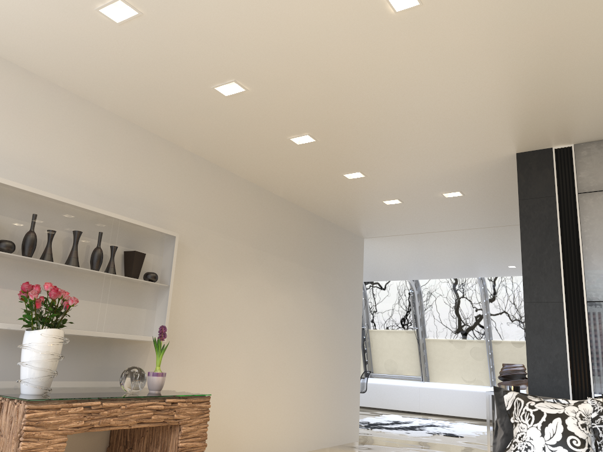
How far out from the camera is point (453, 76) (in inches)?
136

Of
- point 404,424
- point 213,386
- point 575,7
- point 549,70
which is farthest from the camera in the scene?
point 404,424

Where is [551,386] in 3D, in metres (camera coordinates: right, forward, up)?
(1.92, 4.01, -1.23)

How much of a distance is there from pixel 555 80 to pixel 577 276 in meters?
1.59

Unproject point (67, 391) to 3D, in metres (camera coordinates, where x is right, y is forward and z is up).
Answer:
(-1.49, 3.33, -1.06)

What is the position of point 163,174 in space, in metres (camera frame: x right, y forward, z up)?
(-1.23, 4.67, 0.46)

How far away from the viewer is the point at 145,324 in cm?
413

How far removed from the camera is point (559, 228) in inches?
167

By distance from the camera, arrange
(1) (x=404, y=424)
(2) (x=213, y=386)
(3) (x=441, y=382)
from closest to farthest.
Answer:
(2) (x=213, y=386) < (1) (x=404, y=424) < (3) (x=441, y=382)

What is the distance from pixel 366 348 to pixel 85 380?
33.2ft

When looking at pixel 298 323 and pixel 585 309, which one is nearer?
pixel 585 309

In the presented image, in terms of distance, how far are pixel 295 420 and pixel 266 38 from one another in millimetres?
4436

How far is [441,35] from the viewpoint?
9.95 ft

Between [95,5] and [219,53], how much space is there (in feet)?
2.50

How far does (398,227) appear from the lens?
725cm

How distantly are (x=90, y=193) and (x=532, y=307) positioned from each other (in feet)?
11.8

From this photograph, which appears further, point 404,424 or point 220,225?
point 404,424

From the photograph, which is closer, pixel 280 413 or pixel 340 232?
pixel 280 413

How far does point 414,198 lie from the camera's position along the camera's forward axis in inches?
235

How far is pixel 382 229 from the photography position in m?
7.39

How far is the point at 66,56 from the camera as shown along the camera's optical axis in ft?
11.4

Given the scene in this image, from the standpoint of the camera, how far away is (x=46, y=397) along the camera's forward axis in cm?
286

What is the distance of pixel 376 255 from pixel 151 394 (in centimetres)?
618
